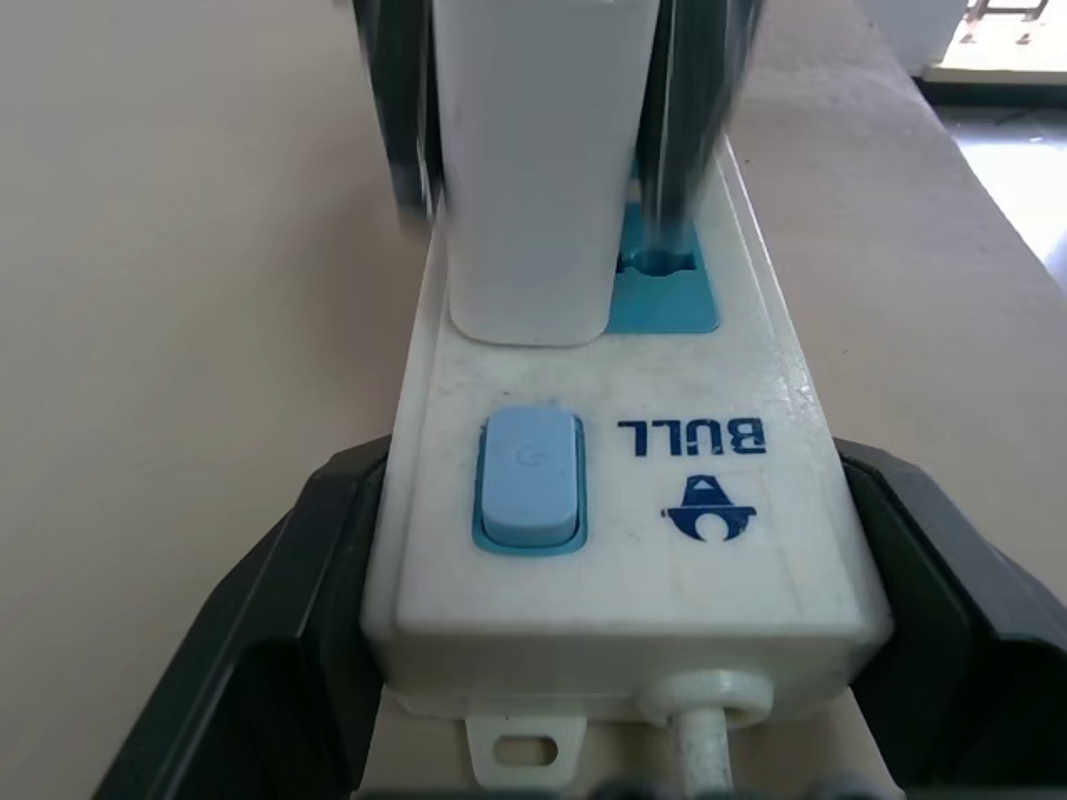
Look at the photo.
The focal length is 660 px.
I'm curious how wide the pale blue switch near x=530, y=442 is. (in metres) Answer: Around 0.012 m across.
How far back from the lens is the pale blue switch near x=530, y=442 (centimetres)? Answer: I'd estimate 8.2 cm.
